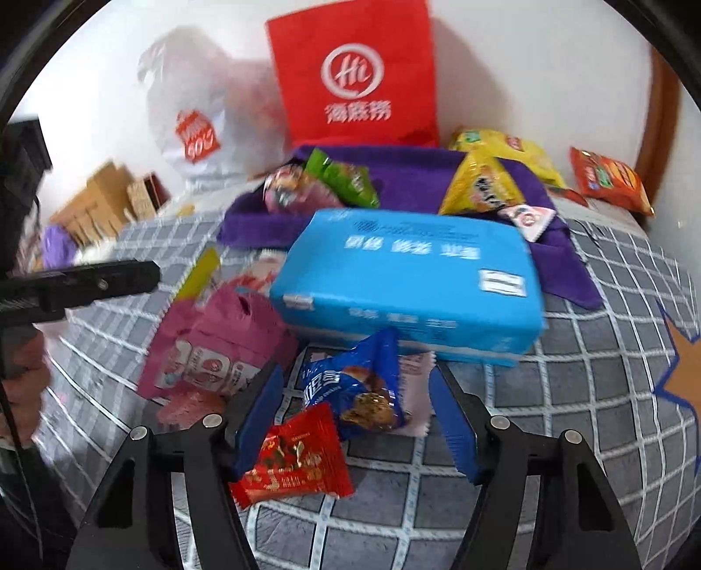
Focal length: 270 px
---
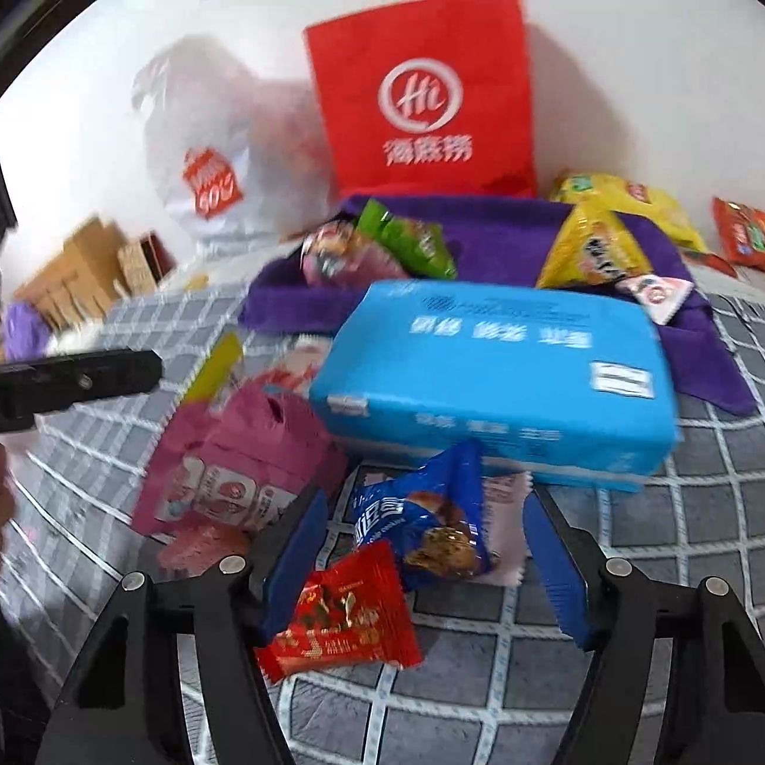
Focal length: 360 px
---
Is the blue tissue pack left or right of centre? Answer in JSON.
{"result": "right"}
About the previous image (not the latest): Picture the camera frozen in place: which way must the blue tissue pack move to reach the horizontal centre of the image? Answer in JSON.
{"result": "left"}
